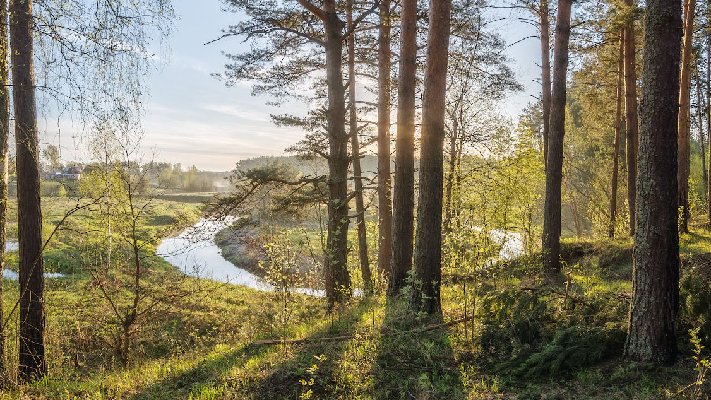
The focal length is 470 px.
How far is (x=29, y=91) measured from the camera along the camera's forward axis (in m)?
6.09

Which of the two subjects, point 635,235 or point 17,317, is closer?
point 635,235

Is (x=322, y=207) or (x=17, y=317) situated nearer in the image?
(x=17, y=317)

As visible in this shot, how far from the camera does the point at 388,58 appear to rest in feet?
39.0

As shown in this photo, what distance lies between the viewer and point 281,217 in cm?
1038

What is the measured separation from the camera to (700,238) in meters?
13.4

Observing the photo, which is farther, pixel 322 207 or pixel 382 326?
pixel 322 207

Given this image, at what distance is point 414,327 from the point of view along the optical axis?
5.79 meters

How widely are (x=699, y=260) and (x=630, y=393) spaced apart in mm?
2234

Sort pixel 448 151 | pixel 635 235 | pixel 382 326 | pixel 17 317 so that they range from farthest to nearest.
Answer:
pixel 448 151
pixel 17 317
pixel 382 326
pixel 635 235

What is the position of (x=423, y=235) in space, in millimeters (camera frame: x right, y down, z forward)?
(940, 500, 6463)

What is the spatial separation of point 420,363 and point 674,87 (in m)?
3.46

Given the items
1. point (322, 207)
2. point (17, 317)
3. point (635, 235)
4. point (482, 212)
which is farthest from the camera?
point (322, 207)

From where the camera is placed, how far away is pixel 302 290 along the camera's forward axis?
12.5 m

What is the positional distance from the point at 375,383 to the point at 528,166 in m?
10.8

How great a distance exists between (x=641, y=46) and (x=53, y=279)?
21721mm

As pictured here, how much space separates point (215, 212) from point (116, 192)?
2.82 m

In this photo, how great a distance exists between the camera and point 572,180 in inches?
1247

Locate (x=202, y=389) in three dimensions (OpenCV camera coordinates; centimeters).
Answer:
(-144, 179, 432)

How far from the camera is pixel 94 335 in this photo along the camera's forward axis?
8.50 meters

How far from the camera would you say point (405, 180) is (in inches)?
284

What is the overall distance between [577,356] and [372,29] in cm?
967

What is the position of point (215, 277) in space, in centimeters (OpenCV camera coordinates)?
(-599, 336, 1992)
